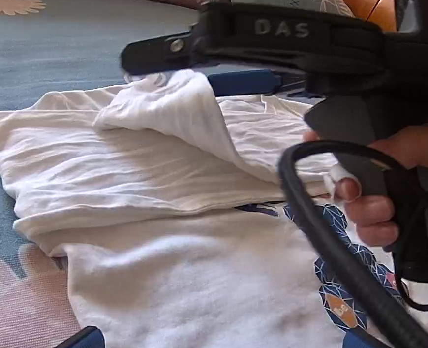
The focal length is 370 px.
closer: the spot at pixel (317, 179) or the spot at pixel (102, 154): The spot at pixel (102, 154)
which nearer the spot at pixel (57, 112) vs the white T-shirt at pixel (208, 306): The white T-shirt at pixel (208, 306)
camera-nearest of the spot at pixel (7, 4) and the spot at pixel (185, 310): The spot at pixel (185, 310)
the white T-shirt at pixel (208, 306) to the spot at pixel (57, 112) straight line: 20.5cm
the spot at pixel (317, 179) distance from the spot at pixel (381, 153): 18.1cm
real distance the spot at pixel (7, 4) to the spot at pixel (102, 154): 49.2cm
